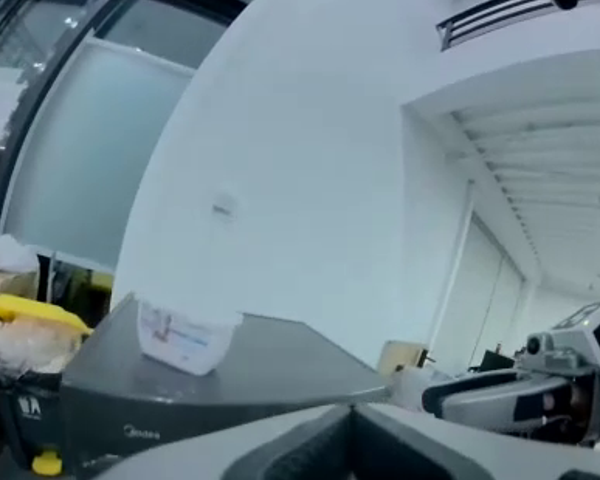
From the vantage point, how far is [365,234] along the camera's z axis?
1.406 metres

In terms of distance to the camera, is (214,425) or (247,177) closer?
(214,425)

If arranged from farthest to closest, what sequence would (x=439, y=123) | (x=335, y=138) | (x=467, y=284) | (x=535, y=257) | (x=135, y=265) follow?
(x=535, y=257), (x=467, y=284), (x=439, y=123), (x=335, y=138), (x=135, y=265)

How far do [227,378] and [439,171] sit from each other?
2.010 metres

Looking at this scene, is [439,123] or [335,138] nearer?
[335,138]

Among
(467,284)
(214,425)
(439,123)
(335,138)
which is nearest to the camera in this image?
(214,425)

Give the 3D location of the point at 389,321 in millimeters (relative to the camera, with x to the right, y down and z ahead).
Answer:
(646, 583, 1534)

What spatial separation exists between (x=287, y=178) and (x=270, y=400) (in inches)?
41.76

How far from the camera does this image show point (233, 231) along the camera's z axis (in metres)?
1.116

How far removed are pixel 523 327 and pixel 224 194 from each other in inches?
217.57

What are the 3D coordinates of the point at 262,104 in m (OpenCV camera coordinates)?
(-0.198, -0.670, 1.139)

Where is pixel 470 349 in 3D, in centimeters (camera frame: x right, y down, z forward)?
(229.5, 142.5, 238.7)

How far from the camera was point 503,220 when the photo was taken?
230.8 centimetres

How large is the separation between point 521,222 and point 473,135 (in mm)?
1794

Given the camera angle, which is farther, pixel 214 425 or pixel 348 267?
pixel 348 267

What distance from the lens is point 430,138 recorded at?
1.633 metres

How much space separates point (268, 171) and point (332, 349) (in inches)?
34.94

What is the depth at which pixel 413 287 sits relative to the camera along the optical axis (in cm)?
162.2

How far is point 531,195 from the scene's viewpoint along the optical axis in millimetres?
1847

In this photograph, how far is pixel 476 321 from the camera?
93.59 inches

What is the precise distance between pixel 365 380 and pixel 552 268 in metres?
5.364

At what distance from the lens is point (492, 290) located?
253.6 cm

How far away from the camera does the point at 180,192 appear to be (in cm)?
102.2
